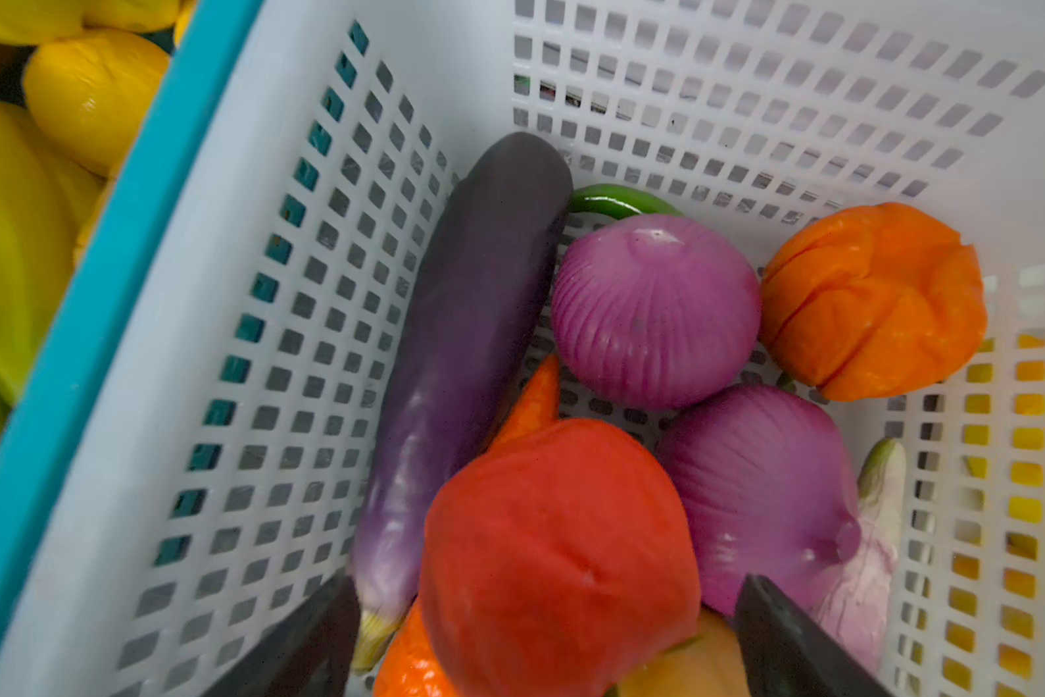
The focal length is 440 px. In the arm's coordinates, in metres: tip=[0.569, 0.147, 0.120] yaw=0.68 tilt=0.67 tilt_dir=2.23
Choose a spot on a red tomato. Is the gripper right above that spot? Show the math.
Red tomato: at (556, 569)
Spot straight below the gripper: (536, 598)
Gap right in the image ≈ 0.004 m
Gap up in the image ≈ 0.005 m
Image right, in the arm's axes = (cos(yaw), sin(yaw)) = (cos(0.68), sin(0.68)) = (0.778, 0.629)
Image up, in the arm's axes = (-sin(yaw), cos(yaw)) = (-0.629, 0.778)
Move = gap right × image right + gap up × image up = 0.004 × (0.778, 0.629) + 0.005 × (-0.629, 0.778) = (0.000, 0.006) m
New position = tip + move = (0.569, 0.147) + (0.000, 0.006) = (0.569, 0.153) m
Distance to move = √(0.000² + 0.006²) = 0.006 m
Lined up (within 0.02 m)? 0.006 < 0.02, so yes
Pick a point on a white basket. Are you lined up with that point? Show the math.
White basket: at (249, 311)
Spot straight below the gripper: (536, 598)
Gap right in the image ≈ -0.071 m
Gap up in the image ≈ 0.061 m
Image right, in the arm's axes = (cos(yaw), sin(yaw)) = (cos(0.68), sin(0.68)) = (0.778, 0.629)
Image up, in the arm's axes = (-sin(yaw), cos(yaw)) = (-0.629, 0.778)
Move = gap right × image right + gap up × image up = -0.071 × (0.778, 0.629) + 0.061 × (-0.629, 0.778) = (-0.094, 0.003) m
New position = tip + move = (0.569, 0.147) + (-0.094, 0.003) = (0.475, 0.150) m
Distance to move = √((-0.094)² + 0.003²) = 0.094 m
Lined up (within 0.02 m)? 0.094 ≥ 0.02, so no
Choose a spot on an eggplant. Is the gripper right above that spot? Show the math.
Eggplant: at (474, 351)
Spot straight below the gripper: (536, 598)
Gap right in the image ≈ -0.021 m
Gap up in the image ≈ 0.062 m
Image right, in the arm's axes = (cos(yaw), sin(yaw)) = (cos(0.68), sin(0.68)) = (0.778, 0.629)
Image up, in the arm's axes = (-sin(yaw), cos(yaw)) = (-0.629, 0.778)
Move = gap right × image right + gap up × image up = -0.021 × (0.778, 0.629) + 0.062 × (-0.629, 0.778) = (-0.055, 0.035) m
New position = tip + move = (0.569, 0.147) + (-0.055, 0.035) = (0.514, 0.182) m
Distance to move = √((-0.055)² + 0.035²) = 0.065 m
Lined up (within 0.02 m)? 0.065 ≥ 0.02, so no
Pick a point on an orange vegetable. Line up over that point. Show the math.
Orange vegetable: at (874, 303)
Spot straight below the gripper: (536, 598)
Gap right in the image ≈ 0.111 m
Gap up in the image ≈ 0.072 m
Image right, in the arm's axes = (cos(yaw), sin(yaw)) = (cos(0.68), sin(0.68)) = (0.778, 0.629)
Image up, in the arm's axes = (-sin(yaw), cos(yaw)) = (-0.629, 0.778)
Move = gap right × image right + gap up × image up = 0.111 × (0.778, 0.629) + 0.072 × (-0.629, 0.778) = (0.041, 0.126) m
New position = tip + move = (0.569, 0.147) + (0.041, 0.126) = (0.610, 0.273) m
Distance to move = √(0.041² + 0.126²) = 0.133 m
Lined up already (within 0.02 m)? 0.133 ≥ 0.02, so no
